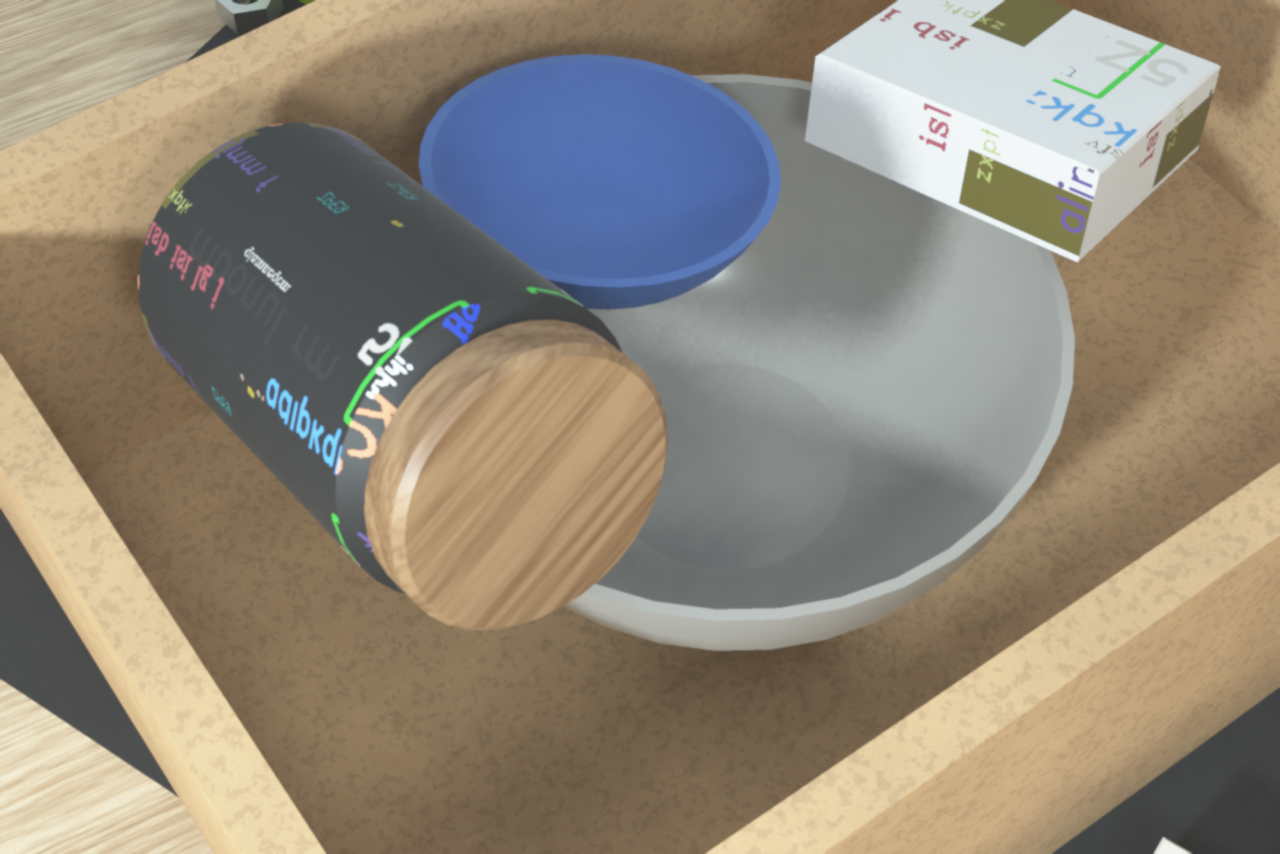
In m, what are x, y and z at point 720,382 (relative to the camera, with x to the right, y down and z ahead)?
(0.024, -0.013, 0.585)

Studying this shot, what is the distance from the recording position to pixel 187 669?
408mm

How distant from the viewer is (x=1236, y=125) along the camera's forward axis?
0.610 metres

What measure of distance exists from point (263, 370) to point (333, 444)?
0.033 metres

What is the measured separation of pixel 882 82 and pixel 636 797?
0.641 feet

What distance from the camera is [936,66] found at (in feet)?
1.706

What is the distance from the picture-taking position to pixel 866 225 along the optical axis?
57.7 centimetres

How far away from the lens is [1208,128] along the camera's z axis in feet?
2.040

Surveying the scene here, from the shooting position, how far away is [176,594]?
55.2cm

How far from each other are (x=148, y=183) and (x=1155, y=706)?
0.918 feet

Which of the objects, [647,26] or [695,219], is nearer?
[695,219]

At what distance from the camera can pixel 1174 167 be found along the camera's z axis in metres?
0.536

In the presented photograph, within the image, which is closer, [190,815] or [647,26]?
[190,815]

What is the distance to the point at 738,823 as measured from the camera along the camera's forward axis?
51.2 centimetres

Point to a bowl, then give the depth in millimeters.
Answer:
(605,174), 553 millimeters

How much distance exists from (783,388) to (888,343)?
0.033 meters

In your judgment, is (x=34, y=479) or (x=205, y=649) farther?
(x=205, y=649)

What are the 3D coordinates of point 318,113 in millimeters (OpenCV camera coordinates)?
(-85, -83, 527)
